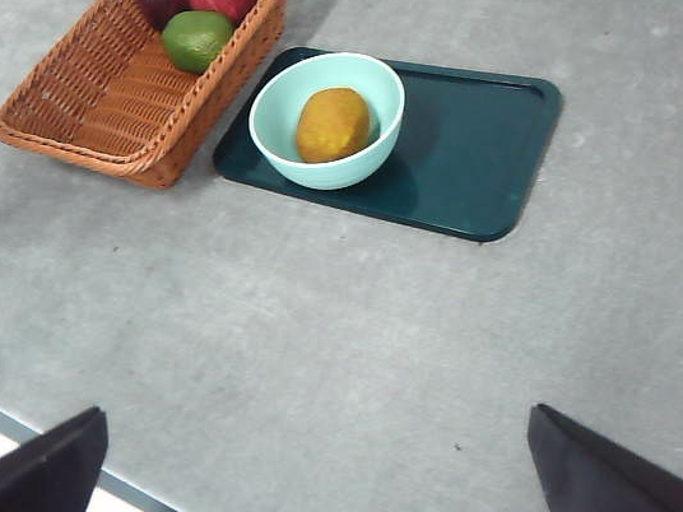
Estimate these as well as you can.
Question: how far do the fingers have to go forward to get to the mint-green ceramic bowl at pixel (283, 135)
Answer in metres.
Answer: 0.387 metres

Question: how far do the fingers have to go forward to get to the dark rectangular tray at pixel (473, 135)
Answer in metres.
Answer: 0.373 metres

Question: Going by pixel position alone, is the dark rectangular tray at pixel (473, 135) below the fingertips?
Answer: Nope

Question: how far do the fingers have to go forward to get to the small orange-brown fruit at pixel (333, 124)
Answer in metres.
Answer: 0.352 metres

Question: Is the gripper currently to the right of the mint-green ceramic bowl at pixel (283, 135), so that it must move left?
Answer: Yep

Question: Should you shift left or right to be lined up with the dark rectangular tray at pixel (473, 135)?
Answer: Right

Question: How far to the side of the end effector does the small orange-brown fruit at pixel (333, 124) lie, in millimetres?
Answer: Right 12 millimetres

